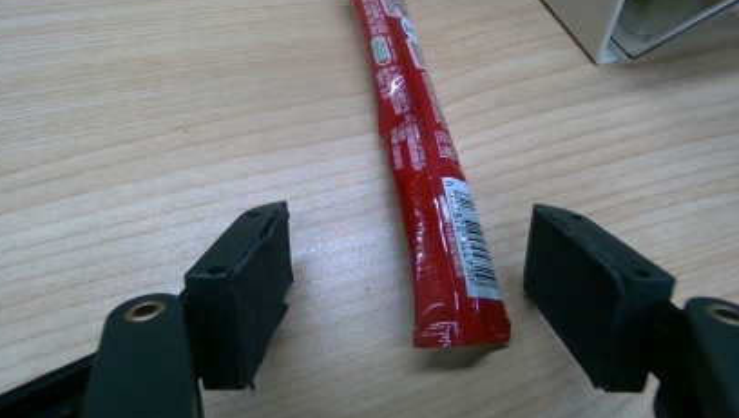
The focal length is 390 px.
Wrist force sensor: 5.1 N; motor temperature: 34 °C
How far back from the spot at pixel (15, 344) is the spot at pixel (332, 100) along the optical axis? Tell me briefly.
That's about 44 millimetres.
Need depth of the red stick sachet at (422, 163) from the camera. Tell me briefly.
Looks like 113 millimetres.
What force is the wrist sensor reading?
5.1 N
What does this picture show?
A long, thin red packet with a barcode lies on a light wooden surface between two gripper fingers, with part of a white object at the top right.
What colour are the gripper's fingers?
Black
